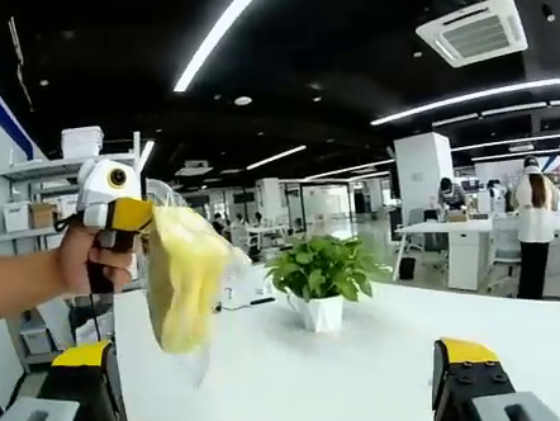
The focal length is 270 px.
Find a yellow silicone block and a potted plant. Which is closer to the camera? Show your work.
Yellow silicone block: pixel (190, 258), depth ~ 14.8 cm
Potted plant: pixel (326, 270), depth ~ 77.9 cm
Depths: 14.8 < 77.9
Closer to the camera: yellow silicone block
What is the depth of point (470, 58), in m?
1.603
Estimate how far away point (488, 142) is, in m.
4.519
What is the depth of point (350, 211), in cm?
553.0
